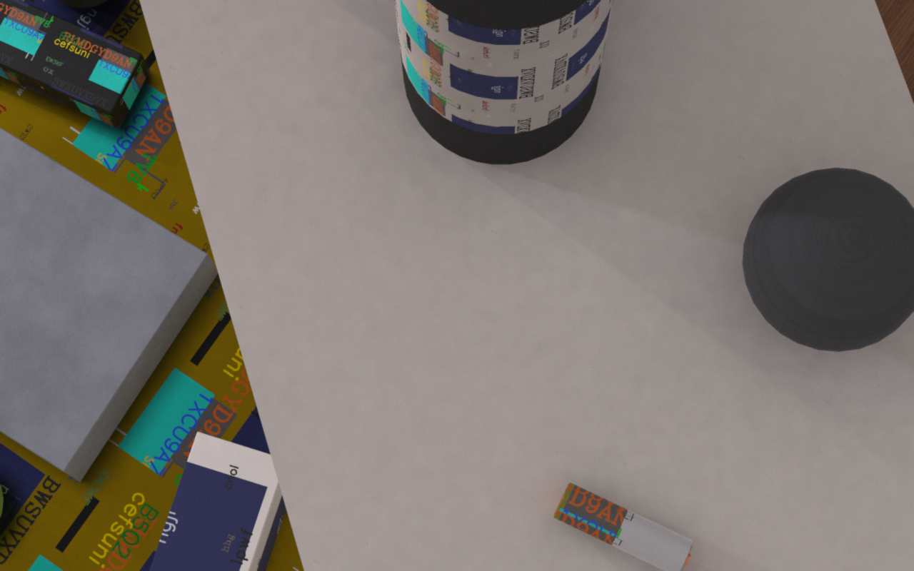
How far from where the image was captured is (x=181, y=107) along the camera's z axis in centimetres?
76.9

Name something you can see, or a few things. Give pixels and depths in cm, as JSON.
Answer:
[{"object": "ball", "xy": [832, 259], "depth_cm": 68.6}]

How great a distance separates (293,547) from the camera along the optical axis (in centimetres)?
135.3

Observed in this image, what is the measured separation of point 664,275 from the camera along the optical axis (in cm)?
75.2

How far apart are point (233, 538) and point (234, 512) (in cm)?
1.7

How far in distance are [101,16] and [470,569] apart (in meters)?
0.81

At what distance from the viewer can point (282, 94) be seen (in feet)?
2.52

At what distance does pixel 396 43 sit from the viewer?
2.539 feet

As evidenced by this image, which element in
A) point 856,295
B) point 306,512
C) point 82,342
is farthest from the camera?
point 82,342

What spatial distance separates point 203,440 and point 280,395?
1.830 feet

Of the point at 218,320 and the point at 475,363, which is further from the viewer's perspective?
the point at 218,320

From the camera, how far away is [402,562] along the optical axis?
0.73 metres

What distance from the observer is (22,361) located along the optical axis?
1.33 meters

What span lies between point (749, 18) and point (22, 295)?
2.304ft

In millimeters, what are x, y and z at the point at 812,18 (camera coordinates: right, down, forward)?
(139, -105, 775)

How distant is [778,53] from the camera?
772mm

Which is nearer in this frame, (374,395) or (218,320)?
(374,395)

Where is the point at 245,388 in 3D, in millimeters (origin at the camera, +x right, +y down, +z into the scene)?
(-147, 72, 1377)
